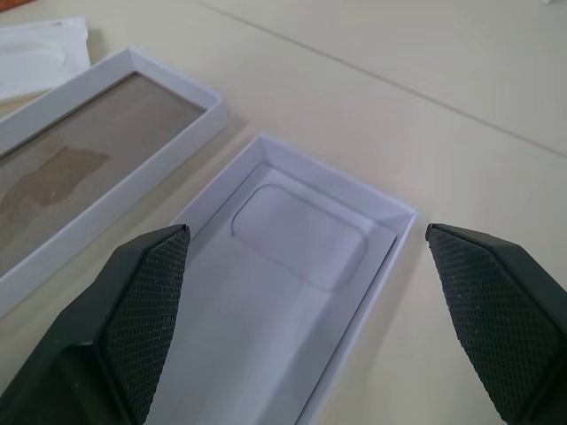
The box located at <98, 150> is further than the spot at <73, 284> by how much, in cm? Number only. 5
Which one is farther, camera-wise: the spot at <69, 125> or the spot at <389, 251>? spot at <69, 125>
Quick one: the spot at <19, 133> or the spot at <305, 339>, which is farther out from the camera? spot at <19, 133>
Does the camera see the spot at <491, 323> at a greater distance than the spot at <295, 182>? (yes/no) no
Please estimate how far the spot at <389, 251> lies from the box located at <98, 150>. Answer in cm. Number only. 19
